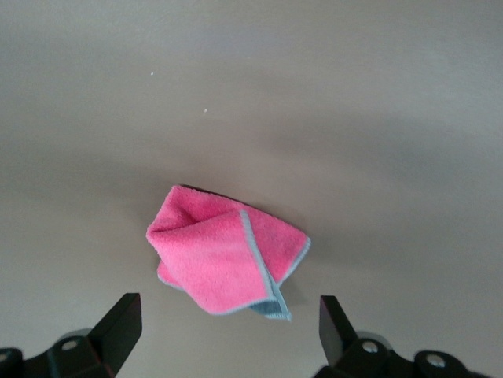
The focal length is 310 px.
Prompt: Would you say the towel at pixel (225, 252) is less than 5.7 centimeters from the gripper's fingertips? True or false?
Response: false

